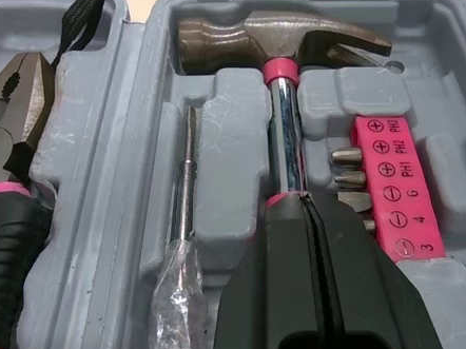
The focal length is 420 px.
Comparing the hammer with the thin driver, the nearer to the camera is the thin driver.
Of the pink bit rack and the case, the one farther from the camera is the case.
Measured across, the pink bit rack comes to 1.6 centimeters.
